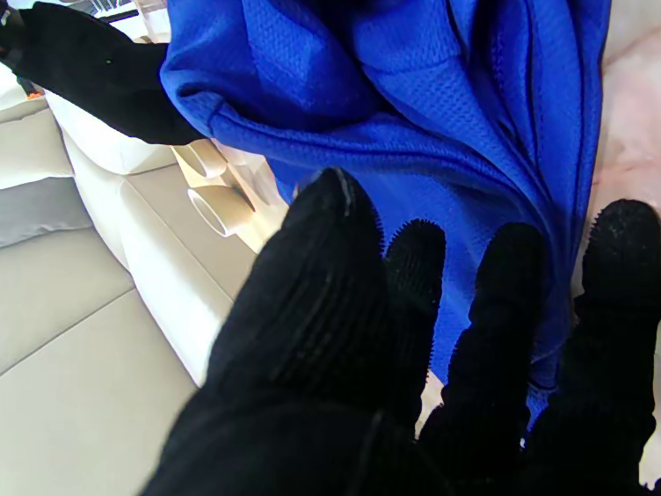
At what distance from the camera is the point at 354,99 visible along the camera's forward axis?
0.500 feet

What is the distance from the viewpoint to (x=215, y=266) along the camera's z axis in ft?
2.083

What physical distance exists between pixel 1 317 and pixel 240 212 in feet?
0.947

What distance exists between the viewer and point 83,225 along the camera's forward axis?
0.717 meters

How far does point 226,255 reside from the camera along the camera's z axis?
25.79 inches

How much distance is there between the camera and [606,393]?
3.77 inches

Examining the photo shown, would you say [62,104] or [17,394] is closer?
[17,394]

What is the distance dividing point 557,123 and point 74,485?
51.8 cm

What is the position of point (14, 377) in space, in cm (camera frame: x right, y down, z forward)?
(-31.7, 13.2, 56.3)

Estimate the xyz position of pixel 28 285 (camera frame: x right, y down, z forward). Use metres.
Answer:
(-0.354, 0.044, 0.651)

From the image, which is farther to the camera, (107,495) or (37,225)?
(37,225)

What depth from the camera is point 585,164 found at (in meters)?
0.116

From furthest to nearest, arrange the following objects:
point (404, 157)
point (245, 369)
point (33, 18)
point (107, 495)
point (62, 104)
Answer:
point (62, 104) > point (107, 495) > point (33, 18) > point (404, 157) > point (245, 369)

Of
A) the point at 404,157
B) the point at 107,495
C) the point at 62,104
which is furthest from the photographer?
the point at 62,104

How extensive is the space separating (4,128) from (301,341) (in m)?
1.012

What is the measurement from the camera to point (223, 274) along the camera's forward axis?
2.047ft

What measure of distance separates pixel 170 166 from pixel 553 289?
757mm

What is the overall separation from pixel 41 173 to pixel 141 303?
0.328 meters

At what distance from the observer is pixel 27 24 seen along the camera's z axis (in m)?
0.312

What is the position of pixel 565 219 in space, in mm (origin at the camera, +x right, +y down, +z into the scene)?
(67, -8, 127)

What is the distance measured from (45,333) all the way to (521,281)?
0.603m

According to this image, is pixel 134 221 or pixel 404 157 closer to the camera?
pixel 404 157

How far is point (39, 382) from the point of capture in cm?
55.6
